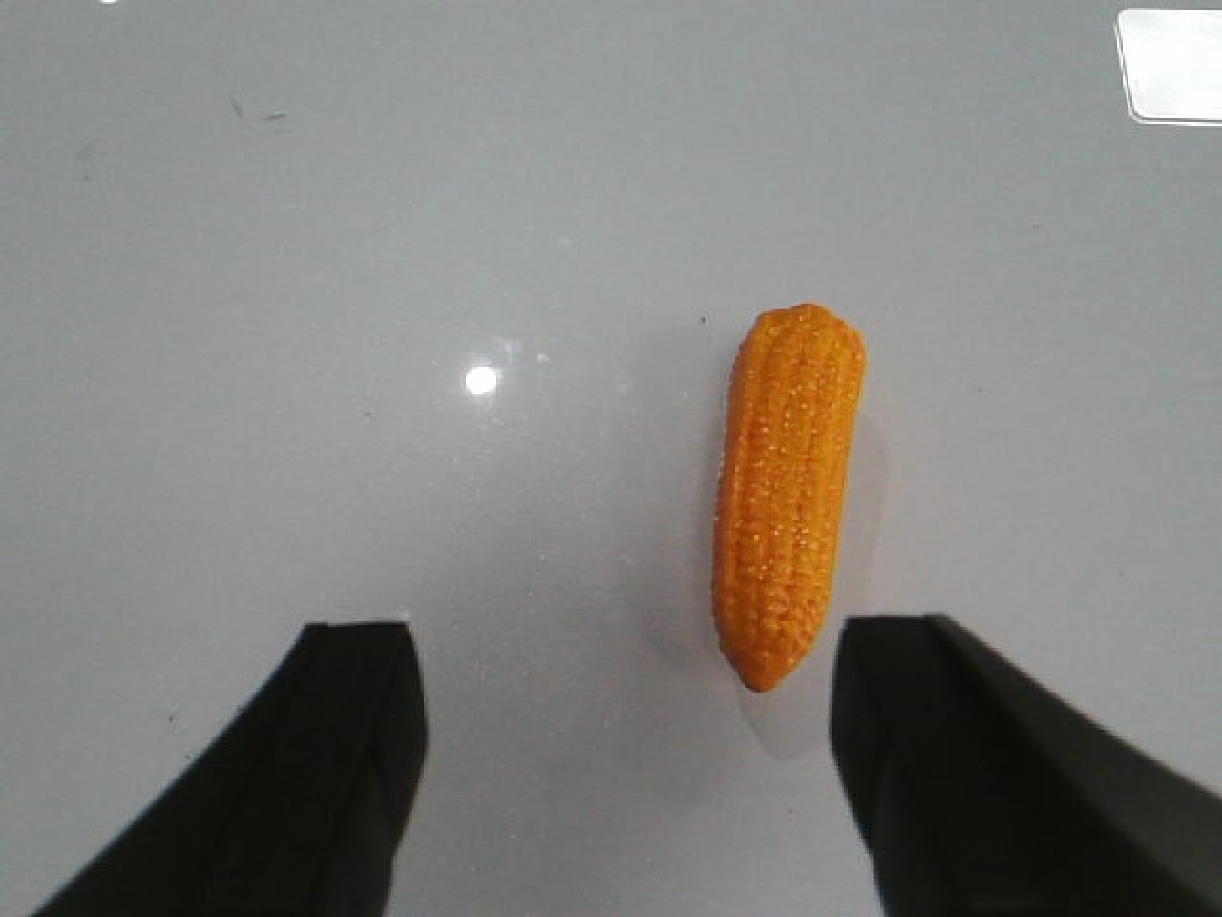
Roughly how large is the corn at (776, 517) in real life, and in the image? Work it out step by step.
True size: about 13.4 cm
Edges: (751, 688), (808, 304)
Size in pixels = sqrt((808 - 751)^2 + (688 - 304)^2) = 388 px
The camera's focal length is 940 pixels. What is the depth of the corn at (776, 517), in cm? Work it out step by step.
Depth = focal length * true size / size in pixels = 940 * 13.4 / 388 = 32.5 cm
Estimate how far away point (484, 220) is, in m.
0.415
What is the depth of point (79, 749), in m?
0.322
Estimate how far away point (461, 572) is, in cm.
34.1
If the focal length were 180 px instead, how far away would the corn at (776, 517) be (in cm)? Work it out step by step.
Depth = focal length * true size / size in pixels = 180 * 13.4 / 388 = 6.2 cm
